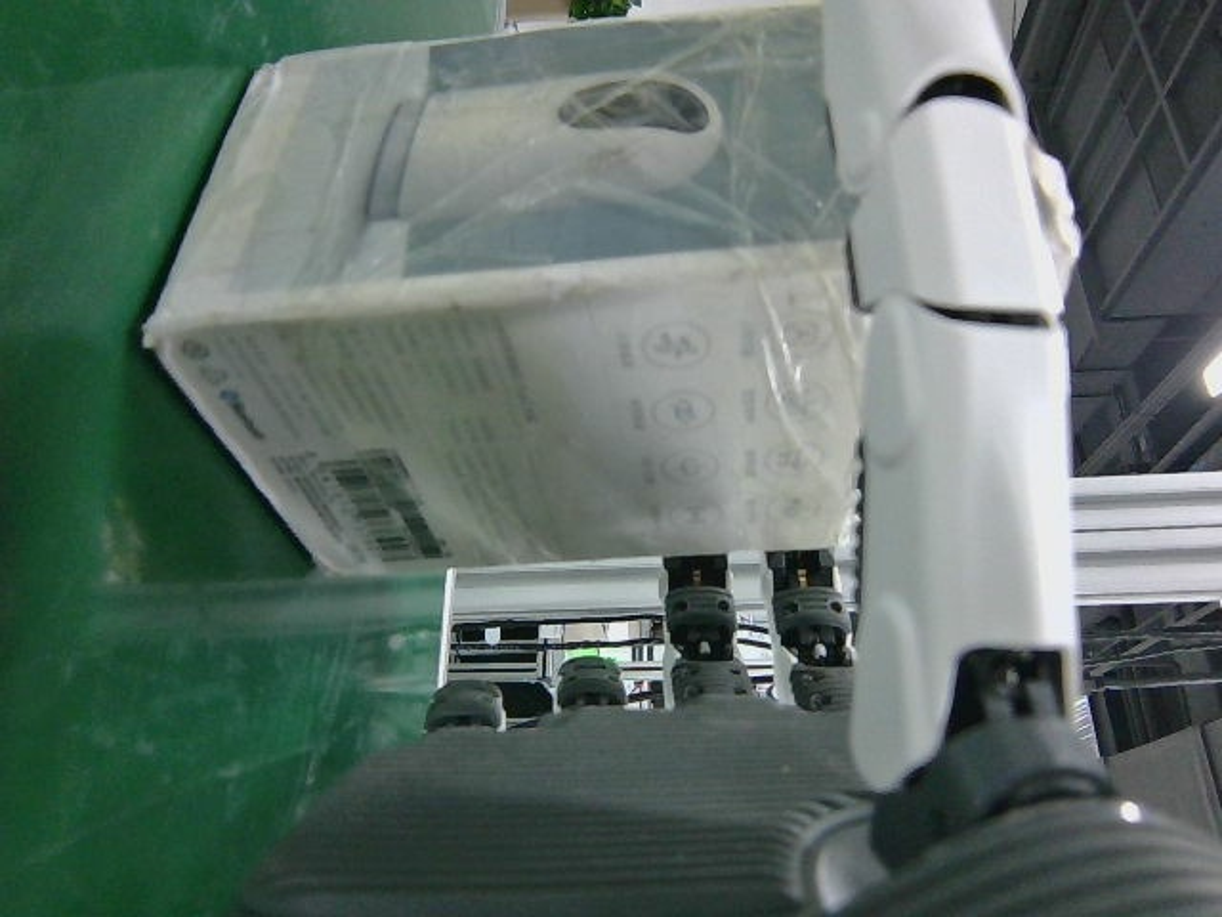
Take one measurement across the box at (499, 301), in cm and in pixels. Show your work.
Physical size ≈ 10.9 cm
Edges: (477, 41), (522, 561)
Size in pixels = √((522 − 477)² + (561 − 41)²) = 522 px
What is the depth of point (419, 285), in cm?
13.7
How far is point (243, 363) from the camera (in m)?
0.146
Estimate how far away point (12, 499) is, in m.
0.114
